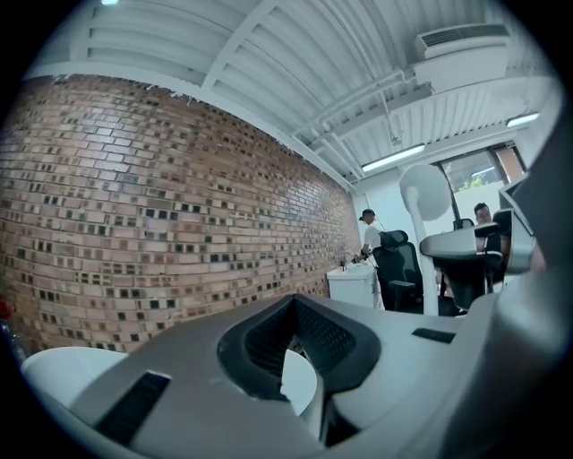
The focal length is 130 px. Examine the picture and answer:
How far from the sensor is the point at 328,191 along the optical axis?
2.211m

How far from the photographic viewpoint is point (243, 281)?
0.873m

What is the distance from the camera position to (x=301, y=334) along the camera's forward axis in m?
0.091

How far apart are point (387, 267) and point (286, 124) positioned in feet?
7.195

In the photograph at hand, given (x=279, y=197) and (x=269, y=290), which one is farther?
(x=279, y=197)

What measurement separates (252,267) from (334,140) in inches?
81.64

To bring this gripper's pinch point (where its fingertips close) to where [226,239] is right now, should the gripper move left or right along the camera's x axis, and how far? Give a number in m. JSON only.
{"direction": "left", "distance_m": 0.420}

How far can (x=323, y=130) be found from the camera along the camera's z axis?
1708 mm

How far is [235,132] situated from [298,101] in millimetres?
965

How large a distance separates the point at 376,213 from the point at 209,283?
10.827 ft

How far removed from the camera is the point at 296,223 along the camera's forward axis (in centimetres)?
142.8

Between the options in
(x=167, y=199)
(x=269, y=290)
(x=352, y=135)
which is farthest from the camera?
(x=352, y=135)

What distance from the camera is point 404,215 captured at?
233.7cm

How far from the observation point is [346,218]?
2.561 metres

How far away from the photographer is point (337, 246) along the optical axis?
2013 millimetres

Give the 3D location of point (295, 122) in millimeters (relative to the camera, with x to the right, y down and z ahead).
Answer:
(111, -1496, 1674)

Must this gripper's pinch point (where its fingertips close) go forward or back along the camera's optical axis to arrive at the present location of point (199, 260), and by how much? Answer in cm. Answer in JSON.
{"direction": "forward", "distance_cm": 59.2}

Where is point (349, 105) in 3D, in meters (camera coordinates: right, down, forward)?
(0.695, -1.362, 1.144)

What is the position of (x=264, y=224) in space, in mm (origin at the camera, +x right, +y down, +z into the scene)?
(-198, -8, 1117)

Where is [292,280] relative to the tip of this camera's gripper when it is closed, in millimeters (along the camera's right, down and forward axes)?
(30, 458, 1098)

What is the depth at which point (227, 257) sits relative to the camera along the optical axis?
835 mm

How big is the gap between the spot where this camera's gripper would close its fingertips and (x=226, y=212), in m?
0.910

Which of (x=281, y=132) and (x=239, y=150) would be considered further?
(x=281, y=132)

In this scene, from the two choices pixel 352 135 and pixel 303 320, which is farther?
pixel 352 135

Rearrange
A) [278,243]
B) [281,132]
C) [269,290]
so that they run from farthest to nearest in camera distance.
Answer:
[281,132], [278,243], [269,290]

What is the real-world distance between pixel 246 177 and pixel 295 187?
0.636 meters

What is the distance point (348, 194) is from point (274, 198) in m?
2.473
